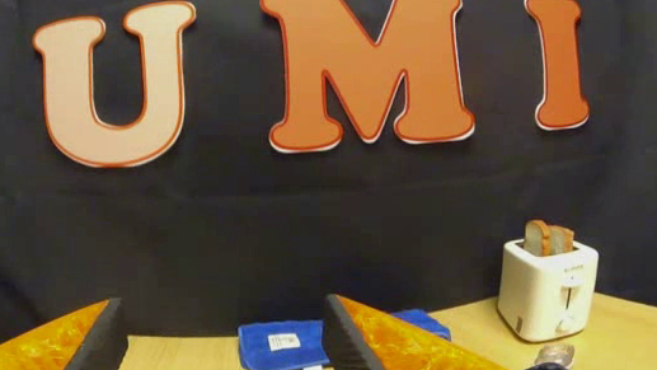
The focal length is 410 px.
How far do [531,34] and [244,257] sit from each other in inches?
28.34

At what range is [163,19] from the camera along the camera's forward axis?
59.6 centimetres

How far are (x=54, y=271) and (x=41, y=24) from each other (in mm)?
549

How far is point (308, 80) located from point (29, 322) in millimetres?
764

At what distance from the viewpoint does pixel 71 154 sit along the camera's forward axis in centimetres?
60.4

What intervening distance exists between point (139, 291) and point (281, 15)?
61.0 cm

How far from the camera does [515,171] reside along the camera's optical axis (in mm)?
705

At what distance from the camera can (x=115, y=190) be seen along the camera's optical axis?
625 mm

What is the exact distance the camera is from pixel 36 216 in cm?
60.2

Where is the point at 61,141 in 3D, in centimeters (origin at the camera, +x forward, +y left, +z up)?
(59.7, 46.3, 7.7)

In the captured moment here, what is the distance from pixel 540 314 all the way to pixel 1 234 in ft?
3.110

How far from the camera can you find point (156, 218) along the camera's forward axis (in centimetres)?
64.4

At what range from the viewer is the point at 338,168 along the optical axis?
0.676 meters

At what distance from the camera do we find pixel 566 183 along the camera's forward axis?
721mm

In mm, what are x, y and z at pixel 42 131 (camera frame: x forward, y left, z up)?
(586, 503, 97)

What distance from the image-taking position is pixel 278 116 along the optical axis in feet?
2.139

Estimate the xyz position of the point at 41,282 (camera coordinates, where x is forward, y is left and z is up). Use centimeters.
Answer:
(62.2, 53.0, -24.0)

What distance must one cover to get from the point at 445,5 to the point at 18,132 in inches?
32.90
